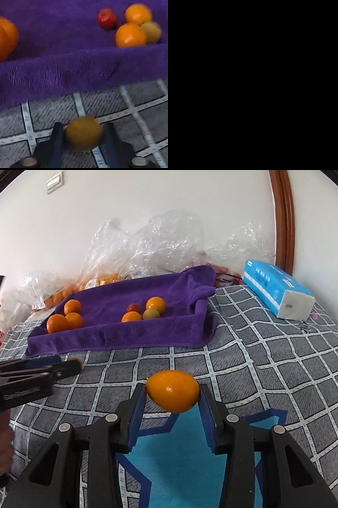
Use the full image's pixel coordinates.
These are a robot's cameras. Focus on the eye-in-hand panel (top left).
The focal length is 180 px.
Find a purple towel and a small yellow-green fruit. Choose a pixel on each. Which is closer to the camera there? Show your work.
Purple towel: pixel (57, 80), depth ≈ 13.0 cm
Small yellow-green fruit: pixel (83, 133), depth ≈ 10.8 cm
Compare the depths: 10.8 < 13.0
Closer: small yellow-green fruit
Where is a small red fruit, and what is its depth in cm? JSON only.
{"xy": [106, 18], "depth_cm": 19.1}
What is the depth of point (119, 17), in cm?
22.2
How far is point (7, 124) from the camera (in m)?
0.123
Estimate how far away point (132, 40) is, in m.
0.162
